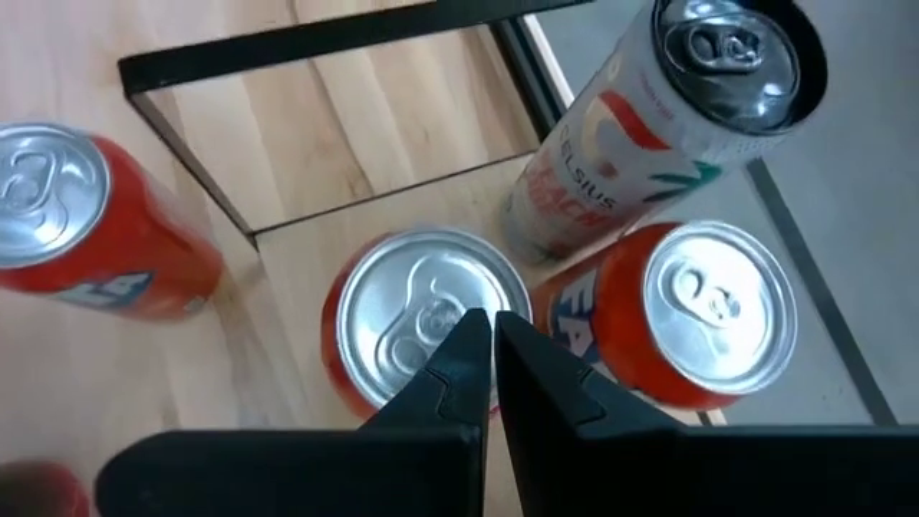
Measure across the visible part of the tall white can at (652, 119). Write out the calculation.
Real span ~ 5.1 cm
Edge pixels: (614, 48), (691, 191)
Span in the image = sqrt((691 - 614)**2 + (191 - 48)**2) = 162 px
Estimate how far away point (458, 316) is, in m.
0.127
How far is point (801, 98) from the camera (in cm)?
12.8
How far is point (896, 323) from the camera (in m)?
1.377
